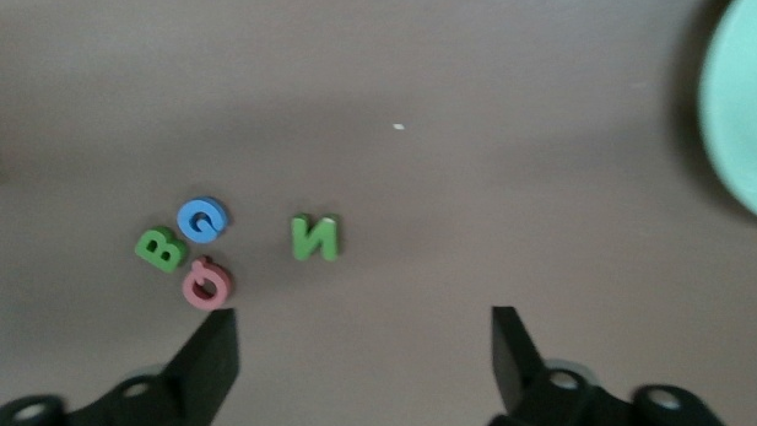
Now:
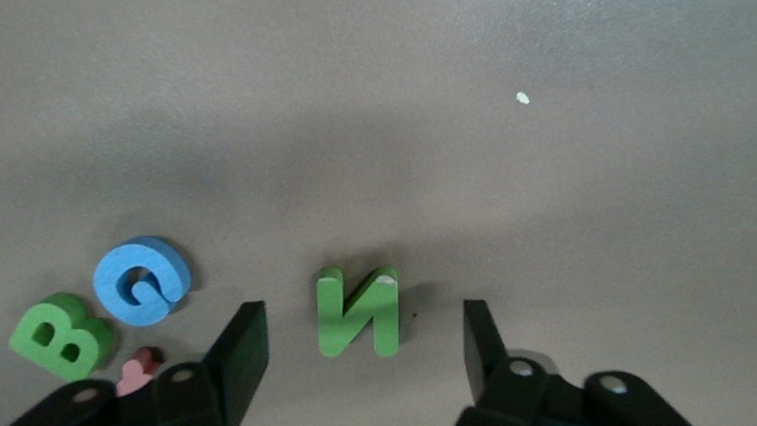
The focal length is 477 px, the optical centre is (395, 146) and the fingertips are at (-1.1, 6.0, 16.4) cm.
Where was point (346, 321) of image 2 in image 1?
[308, 242]
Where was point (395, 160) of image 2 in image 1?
[333, 157]
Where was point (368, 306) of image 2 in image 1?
[319, 235]
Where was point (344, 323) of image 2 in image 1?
[306, 243]
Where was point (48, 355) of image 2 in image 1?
[154, 257]
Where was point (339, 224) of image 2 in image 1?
[304, 190]
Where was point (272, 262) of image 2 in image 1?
[270, 210]
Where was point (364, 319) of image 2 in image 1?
[317, 241]
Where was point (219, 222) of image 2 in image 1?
[242, 189]
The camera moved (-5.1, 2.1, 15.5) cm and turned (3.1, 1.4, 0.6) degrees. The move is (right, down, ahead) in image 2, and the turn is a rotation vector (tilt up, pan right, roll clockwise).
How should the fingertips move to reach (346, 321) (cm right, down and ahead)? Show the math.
Match in image 1: (308, 242)
Lens distortion: small
Without the rotation = (308, 242) rotated by (-3.1, -1.4, -0.6) degrees = (296, 271)
Parallax in x = 296 - 346 = -50 px
Pixels from centre = 296 - 395 = -99 px
Depth = (focal length · move right - pixels from centre · move ahead) / parallax = (477 · (-5.1) - (-99) · 15.5) / (-50) = (-2432.7 - (-1534.5)) / (-50) = -898.2 / (-50) = 18.0 cm
Right of the camera = (x - centre x) · depth / focal length = (346 - 395) · 18.0 / 477 = -1.8 cm
Down from the camera = (y - centre y) · depth / focal length = (321 - 146) · 18.0 / 477 = 6.6 cm
From the fingertips = (right, down, depth) - fingertips = (-1.8, 6.6, 18.0) - (-1.1, 6.0, 16.4) = (-0.7, 0.6, 1.6) cm
Is that point where the fingertips would close? no
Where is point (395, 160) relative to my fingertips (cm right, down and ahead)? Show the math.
Match in image 1: (333, 157)
Lens distortion: small
Without the rotation = (333, 157) rotated by (-3.1, -1.4, -0.6) degrees = (321, 184)
Parallax in x = 321 - 395 = -74 px
Pixels from centre = 321 - 395 = -74 px
Depth = (focal length · move right - pixels from centre · move ahead) / parallax = (477 · (-5.1) - (-74) · 15.5) / (-74) = (-2432.7 - (-1147)) / (-74) = -1285.7 / (-74) = 17.4 cm
Right of the camera = (x - centre x) · depth / focal length = (395 - 395) · 17.4 / 477 = 0.0 cm
Down from the camera = (y - centre y) · depth / focal length = (160 - 146) · 17.4 / 477 = 0.5 cm
From the fingertips = (right, down, depth) - fingertips = (0.0, 0.5, 17.4) - (-1.1, 6.0, 16.4) = (1.1, -5.5, 1.0) cm
Is that point where the fingertips would close? no
